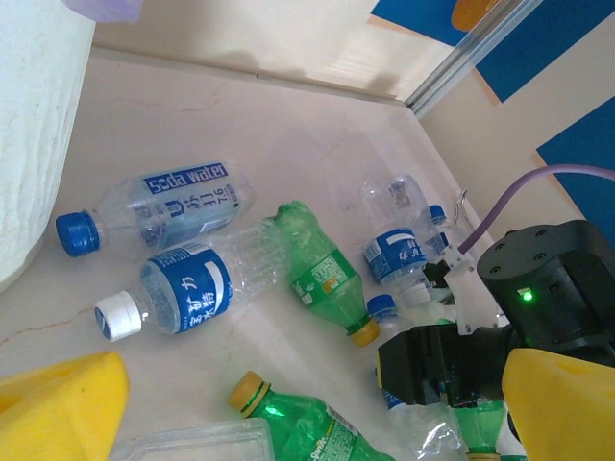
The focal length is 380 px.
- How far does the point at x=135, y=409 lie from the point of view of this shot? Tell me briefly.
- Roughly 10.6 in from the viewpoint.
- Who's closer to the camera, the point at x=463, y=363 or the point at x=512, y=56? Tell me briefly.
- The nearer one is the point at x=463, y=363.
- please estimate depth for the point at x=241, y=244
Tell me briefly.
- I'd say 13.0 in.
